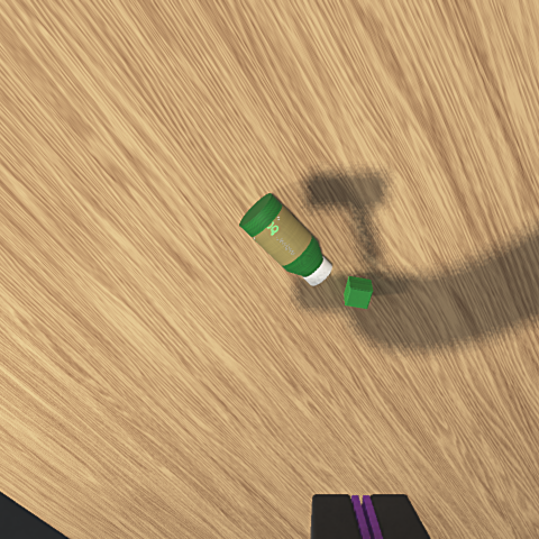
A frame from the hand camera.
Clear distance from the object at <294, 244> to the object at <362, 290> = 31mm
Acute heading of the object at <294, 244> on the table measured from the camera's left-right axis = 46 deg
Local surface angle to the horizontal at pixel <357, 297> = 0 deg
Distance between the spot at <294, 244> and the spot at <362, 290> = 94mm
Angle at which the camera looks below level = 58 deg
